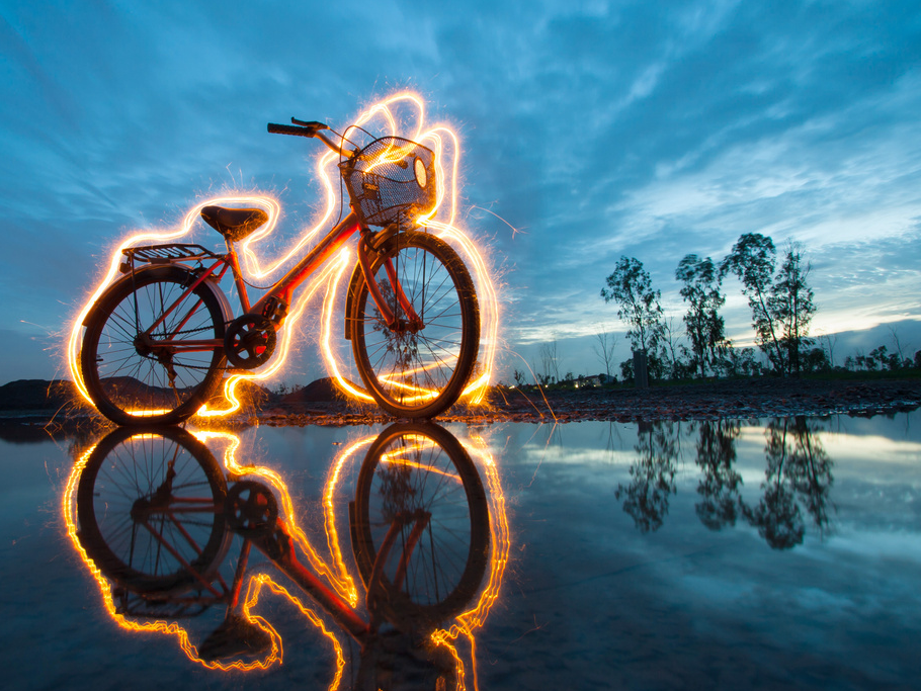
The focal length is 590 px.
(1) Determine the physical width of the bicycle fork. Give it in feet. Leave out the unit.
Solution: 0.4
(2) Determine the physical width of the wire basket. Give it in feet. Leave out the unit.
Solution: 1.0
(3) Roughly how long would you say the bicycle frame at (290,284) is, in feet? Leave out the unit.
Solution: 3.5
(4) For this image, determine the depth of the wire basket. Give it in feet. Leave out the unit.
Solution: 6.7
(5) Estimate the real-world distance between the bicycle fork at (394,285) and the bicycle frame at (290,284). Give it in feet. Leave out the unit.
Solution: 1.7
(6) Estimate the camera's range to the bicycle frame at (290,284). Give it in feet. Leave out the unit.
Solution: 8.0
